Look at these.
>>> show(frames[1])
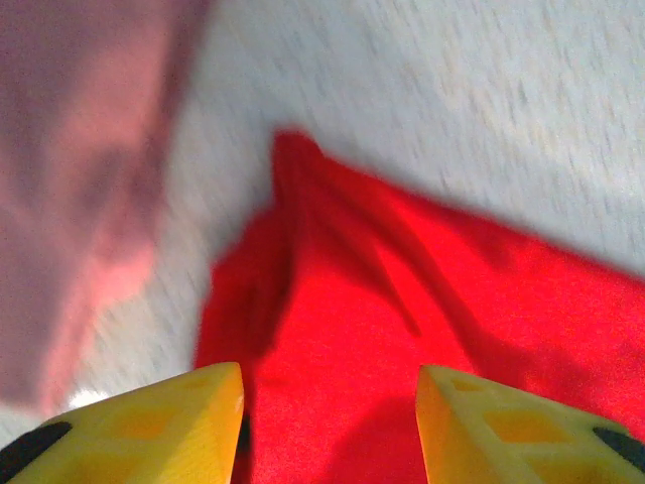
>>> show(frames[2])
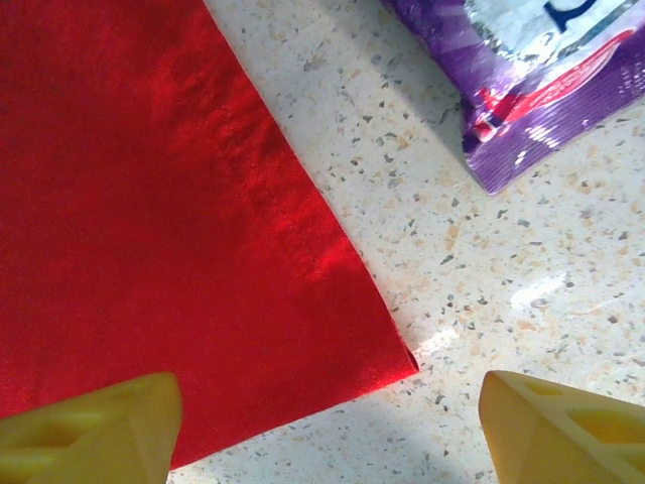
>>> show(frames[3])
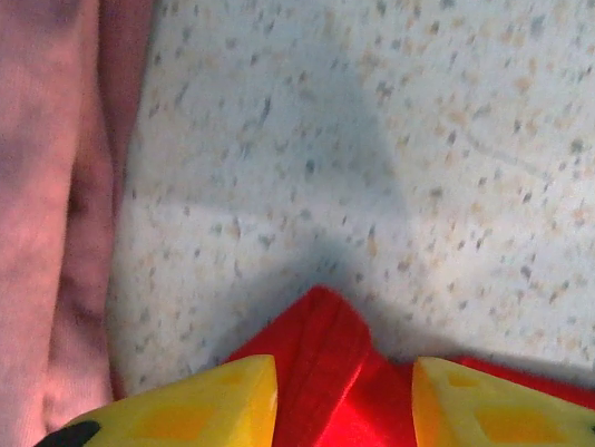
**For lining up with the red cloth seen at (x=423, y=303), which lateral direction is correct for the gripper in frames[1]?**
right

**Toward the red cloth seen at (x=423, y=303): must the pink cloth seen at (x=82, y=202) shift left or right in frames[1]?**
right

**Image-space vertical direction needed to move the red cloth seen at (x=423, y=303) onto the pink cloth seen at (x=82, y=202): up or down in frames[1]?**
up

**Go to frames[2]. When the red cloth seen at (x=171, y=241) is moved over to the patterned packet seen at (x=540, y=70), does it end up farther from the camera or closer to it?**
closer

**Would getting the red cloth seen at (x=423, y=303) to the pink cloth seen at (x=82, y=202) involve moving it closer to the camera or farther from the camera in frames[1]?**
closer

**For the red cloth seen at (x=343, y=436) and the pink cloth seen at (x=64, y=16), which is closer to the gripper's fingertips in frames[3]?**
the red cloth

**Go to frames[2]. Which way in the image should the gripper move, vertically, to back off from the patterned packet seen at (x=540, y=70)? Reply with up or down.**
down

